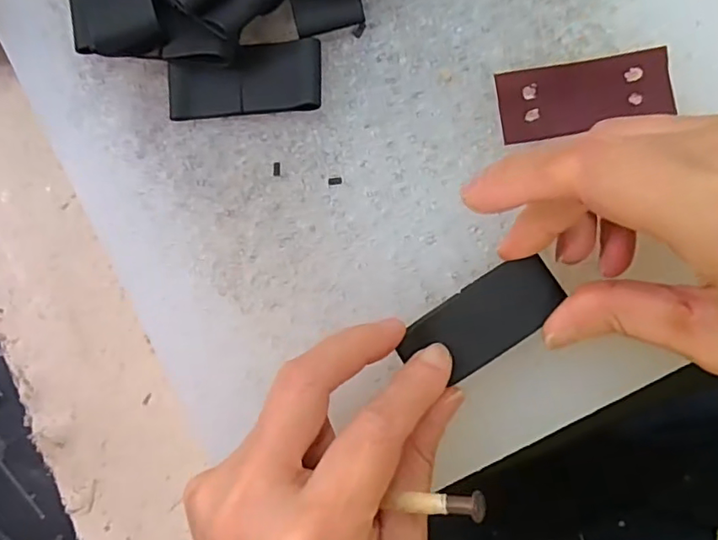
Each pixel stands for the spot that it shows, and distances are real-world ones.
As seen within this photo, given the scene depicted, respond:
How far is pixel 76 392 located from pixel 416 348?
0.157 metres

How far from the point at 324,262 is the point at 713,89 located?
15.5 cm

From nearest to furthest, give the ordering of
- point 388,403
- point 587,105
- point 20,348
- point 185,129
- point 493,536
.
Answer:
point 388,403 < point 587,105 < point 185,129 < point 20,348 < point 493,536

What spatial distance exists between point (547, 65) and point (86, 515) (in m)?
0.268

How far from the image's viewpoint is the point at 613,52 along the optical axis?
20.7 centimetres

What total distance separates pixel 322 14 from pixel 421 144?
6.3 cm

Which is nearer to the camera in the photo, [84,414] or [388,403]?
[388,403]

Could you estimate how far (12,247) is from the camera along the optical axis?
0.262 m

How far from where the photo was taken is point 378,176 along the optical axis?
218 millimetres

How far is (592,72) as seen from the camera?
0.207m

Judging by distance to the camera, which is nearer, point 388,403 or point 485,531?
point 388,403

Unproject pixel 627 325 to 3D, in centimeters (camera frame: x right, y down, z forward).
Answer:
(8.5, 1.8, 17.9)

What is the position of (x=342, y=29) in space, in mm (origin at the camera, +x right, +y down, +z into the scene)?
(-6, -95, 223)

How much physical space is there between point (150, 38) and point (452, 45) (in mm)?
116

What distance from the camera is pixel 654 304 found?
17.3cm

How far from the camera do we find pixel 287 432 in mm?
168

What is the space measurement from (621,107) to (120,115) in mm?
196

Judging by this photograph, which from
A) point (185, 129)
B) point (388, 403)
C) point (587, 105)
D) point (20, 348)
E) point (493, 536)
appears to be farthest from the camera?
point (493, 536)

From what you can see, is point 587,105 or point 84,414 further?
point 84,414

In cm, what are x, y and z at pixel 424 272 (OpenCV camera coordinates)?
(2.5, 0.1, 21.4)

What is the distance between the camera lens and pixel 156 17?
8.40 inches

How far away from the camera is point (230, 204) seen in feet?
0.738

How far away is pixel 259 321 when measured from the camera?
221 mm
